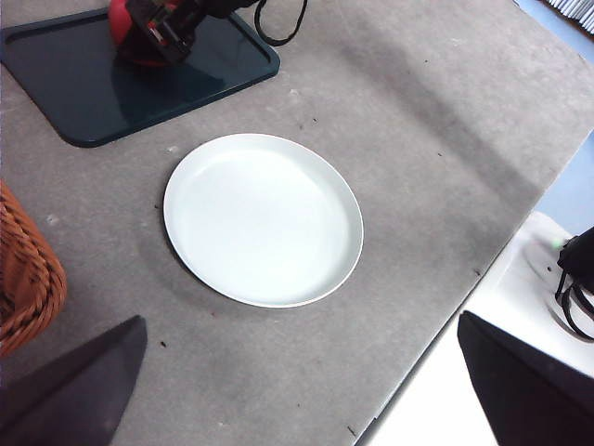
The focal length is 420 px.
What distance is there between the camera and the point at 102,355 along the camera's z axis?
99mm

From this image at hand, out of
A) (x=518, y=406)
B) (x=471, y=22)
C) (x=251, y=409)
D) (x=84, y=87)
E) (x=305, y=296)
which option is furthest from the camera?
(x=471, y=22)

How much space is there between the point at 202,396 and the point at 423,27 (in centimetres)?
65.2

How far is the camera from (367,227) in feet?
1.449

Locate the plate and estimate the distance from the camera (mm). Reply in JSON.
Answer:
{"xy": [262, 218], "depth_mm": 403}

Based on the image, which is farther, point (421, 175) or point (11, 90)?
point (421, 175)

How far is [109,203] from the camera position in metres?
0.365

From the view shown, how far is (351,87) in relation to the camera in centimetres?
55.6

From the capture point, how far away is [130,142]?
1.327 ft

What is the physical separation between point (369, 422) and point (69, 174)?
0.328 metres

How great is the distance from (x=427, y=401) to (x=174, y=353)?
21.5 cm

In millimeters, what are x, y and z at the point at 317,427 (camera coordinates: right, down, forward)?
(11, 157, 324)

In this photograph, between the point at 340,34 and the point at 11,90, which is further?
the point at 340,34

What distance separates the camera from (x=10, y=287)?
290 millimetres

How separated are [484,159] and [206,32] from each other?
391 mm

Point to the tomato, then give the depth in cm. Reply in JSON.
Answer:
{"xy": [119, 22], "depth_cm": 41.3}

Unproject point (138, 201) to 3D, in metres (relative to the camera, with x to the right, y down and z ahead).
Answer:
(-0.147, -0.020, 0.375)

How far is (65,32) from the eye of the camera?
17.53 inches

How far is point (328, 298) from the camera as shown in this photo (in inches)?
15.14
